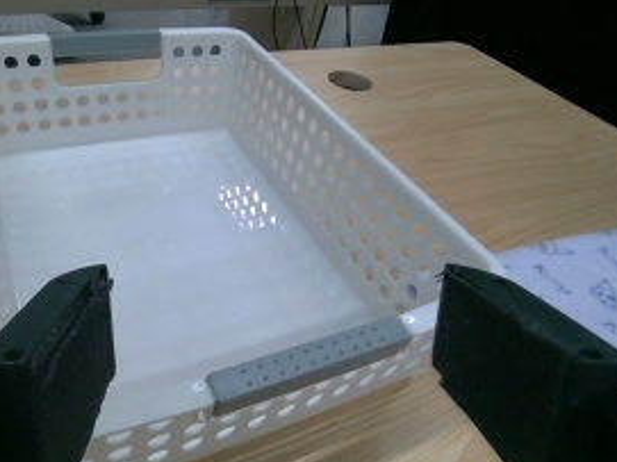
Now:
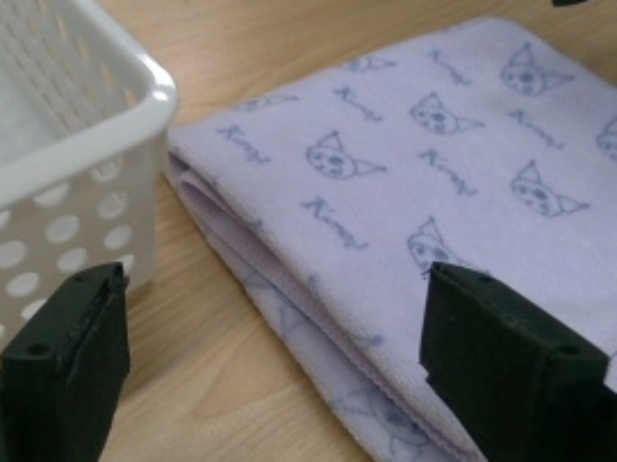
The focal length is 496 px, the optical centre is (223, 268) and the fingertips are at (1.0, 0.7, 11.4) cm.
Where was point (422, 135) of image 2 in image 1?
[602, 310]
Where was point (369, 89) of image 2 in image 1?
[558, 269]
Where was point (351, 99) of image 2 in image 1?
[546, 274]
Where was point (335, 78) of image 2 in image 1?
[532, 256]
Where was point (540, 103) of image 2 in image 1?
out of view
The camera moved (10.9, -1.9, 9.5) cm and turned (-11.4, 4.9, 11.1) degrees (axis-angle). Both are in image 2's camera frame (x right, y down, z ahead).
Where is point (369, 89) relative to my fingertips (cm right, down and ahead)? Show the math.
Match in image 1: (558, 269)
Lens distortion: small
With the camera's turn undone = (558, 269) rotated by (11.4, -4.9, -11.1) degrees = (494, 112)
Parallax in x = 494 - 369 = 125 px
Pixels from centre = 494 - 223 = 271 px
Depth = (focal length * move right - pixels from centre * move ahead) / parallax = (496 * 10.9 - 271 * 9.5) / 125 = (5406.4 - 2574.5) / 125 = 2831.9 / 125 = 22.7 cm
Right of the camera = (x - centre x) * depth / focal length = (369 - 223) * 22.7 / 496 = 6.7 cm
Down from the camera = (y - centre y) * depth / focal length = (89 - 268) * 22.7 / 496 = -8.2 cm
From the fingertips = (right, down, depth) - fingertips = (6.7, -8.2, 22.7) - (1.0, 0.7, 11.4) = (5.7, -8.9, 11.3) cm
Would the fingertips close on that exact spot? no
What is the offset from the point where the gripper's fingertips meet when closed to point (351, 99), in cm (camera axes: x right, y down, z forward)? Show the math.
Match in image 1: (546, 274)
Lens distortion: small
With the camera's turn undone = (546, 274) rotated by (11.4, -4.9, -11.1) degrees = (483, 119)
Parallax in x = 483 - 351 = 132 px
Pixels from centre = 483 - 223 = 260 px
Depth = (focal length * move right - pixels from centre * move ahead) / parallax = (496 * 10.9 - 260 * 9.5) / 132 = (5406.4 - 2470) / 132 = 2936.4 / 132 = 22.2 cm
Right of the camera = (x - centre x) * depth / focal length = (351 - 223) * 22.2 / 496 = 5.7 cm
Down from the camera = (y - centre y) * depth / focal length = (99 - 268) * 22.2 / 496 = -7.6 cm
From the fingertips = (right, down, depth) - fingertips = (5.7, -7.6, 22.2) - (1.0, 0.7, 11.4) = (4.7, -8.3, 10.8) cm
Would the fingertips close on that exact spot? no
